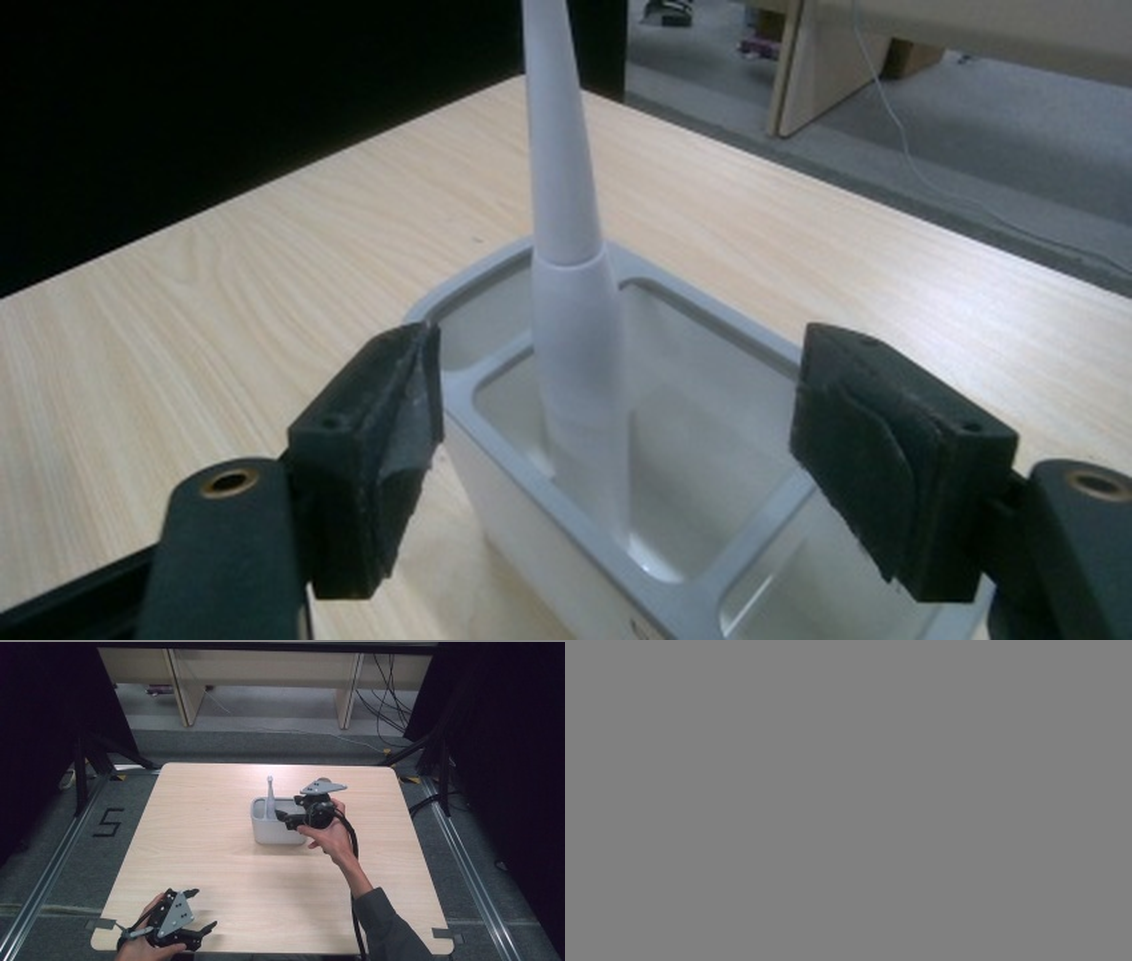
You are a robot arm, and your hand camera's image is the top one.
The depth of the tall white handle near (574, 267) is 12.6 cm.
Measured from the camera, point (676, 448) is 22.0 cm away.
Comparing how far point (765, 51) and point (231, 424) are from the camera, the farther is point (765, 51).
